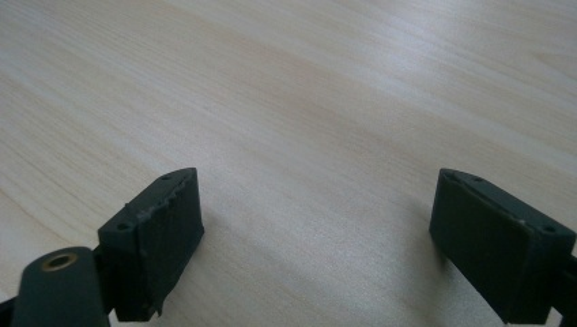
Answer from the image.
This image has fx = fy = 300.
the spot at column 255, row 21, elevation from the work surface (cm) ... 0.0
